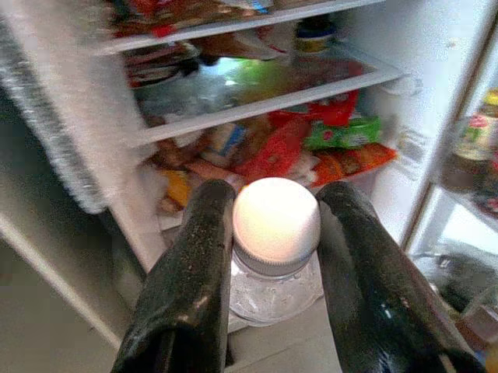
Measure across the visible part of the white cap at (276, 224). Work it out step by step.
True span ≈ 2.8 cm
Endpoints: (276, 178), (276, 275)
Apparent span = 275 − 178 = 97 px
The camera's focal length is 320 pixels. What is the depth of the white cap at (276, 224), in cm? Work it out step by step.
Distance from the camera = focal length × true span ÷ apparent span = 320 × 2.8 ÷ 97 = 9.2 cm
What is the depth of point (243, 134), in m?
0.503
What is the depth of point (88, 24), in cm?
26.0
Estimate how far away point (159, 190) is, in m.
0.462
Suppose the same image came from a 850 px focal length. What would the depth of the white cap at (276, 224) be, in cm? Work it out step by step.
Distance from the camera = focal length × true span ÷ apparent span = 850 × 2.8 ÷ 97 = 24.5 cm
